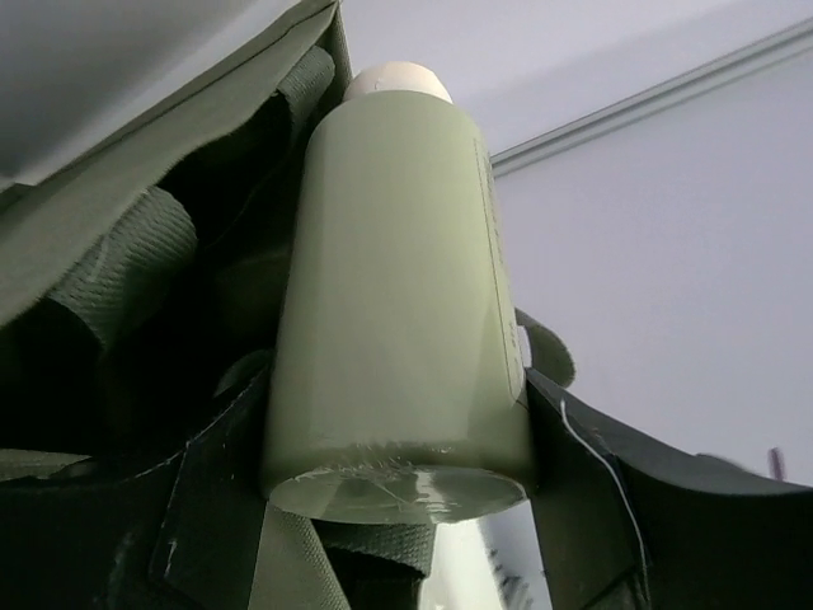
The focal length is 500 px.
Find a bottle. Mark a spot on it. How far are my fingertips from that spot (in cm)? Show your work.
Where the fingertips would meet: at (402, 374), depth ≈ 14.9 cm
Bottle: at (396, 425), depth ≈ 10.2 cm
Forward = object depth − fingertip depth = 10.2 − 14.9 = -4.7 cm
Right of the fingertips ≈ 0.0 cm
Down from the fingertips ≈ 0.4 cm
Straight-line distance = √(forward² + right² + down²) = √((-4.7)² + 0.0² + 0.4²) = 4.7 cm
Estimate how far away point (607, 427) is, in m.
0.09
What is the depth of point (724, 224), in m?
0.68
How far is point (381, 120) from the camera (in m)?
0.15
